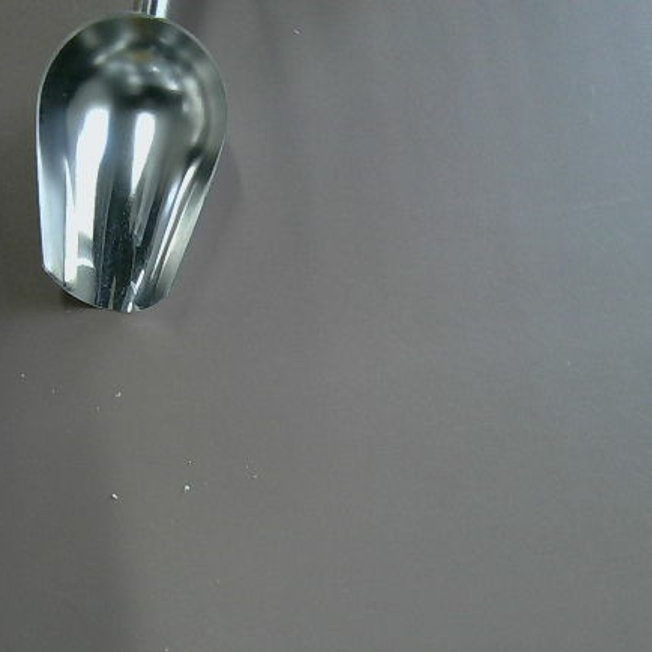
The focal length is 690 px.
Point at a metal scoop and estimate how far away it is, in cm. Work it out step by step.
Position in the image: (132, 113)
Edge pixels: (38, 156), (218, 156)
Apparent size = 218 - 38 = 180 px
Physical size ≈ 9.4 cm
Distance from the camera = focal length · physical size / apparent size = 690 · 9.4 / 180 = 36.0 cm
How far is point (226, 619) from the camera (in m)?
0.378
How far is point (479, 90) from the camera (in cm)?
39.3
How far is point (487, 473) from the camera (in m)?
0.382
